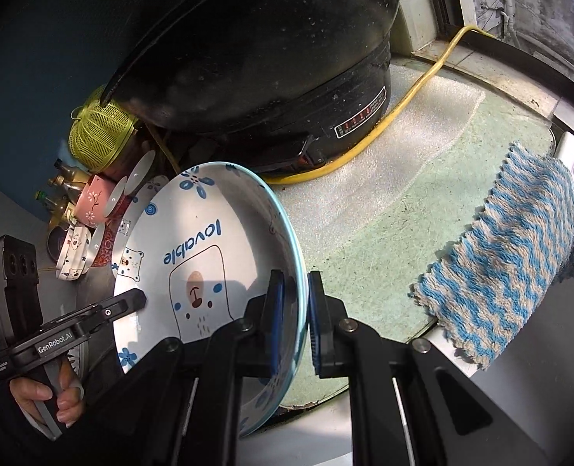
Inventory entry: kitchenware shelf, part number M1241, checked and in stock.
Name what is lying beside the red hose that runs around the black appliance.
The hose is yellow; clear plastic wrap lies beside it.
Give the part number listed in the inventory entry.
M1241
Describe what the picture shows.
A black gripper holds a white dish with a cartoon animal print near a worn pale-green surface, with a large black object, a patterned cloth and assorted kitchenware around it.
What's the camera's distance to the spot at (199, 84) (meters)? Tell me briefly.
Close to 0.111 metres.
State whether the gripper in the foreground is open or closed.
The gripper is closed on the rim of a dish.
